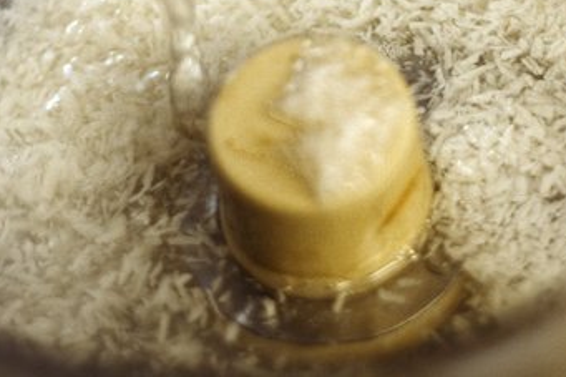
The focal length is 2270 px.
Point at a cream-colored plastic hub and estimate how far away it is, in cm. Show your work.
Position in the image: (317, 166)
Endpoints: (301, 40), (337, 293)
Apparent span = √((337 - 301)² + (293 - 40)²) = 256 px
True span ≈ 4.6 cm
Depth = focal length · true span / apparent span = 2270 · 4.6 / 256 = 40.8 cm
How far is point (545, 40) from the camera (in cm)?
47.3
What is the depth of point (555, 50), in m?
0.47
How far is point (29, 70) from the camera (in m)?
0.48
